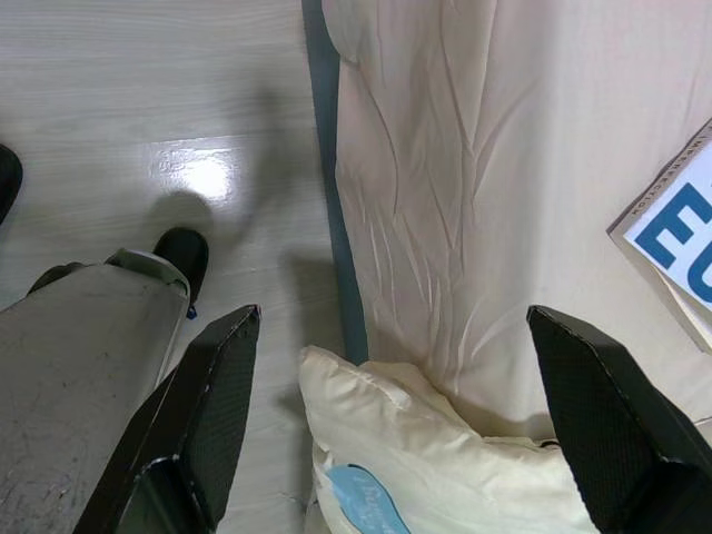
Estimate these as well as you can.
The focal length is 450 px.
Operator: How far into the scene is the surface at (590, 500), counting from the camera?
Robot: 8.3 cm
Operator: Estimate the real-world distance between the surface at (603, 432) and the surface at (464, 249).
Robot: 20.8 cm
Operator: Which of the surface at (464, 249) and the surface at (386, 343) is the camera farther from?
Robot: the surface at (386, 343)
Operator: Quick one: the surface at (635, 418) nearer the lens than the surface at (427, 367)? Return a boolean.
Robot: true
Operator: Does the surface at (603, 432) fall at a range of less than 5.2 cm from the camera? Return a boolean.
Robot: false
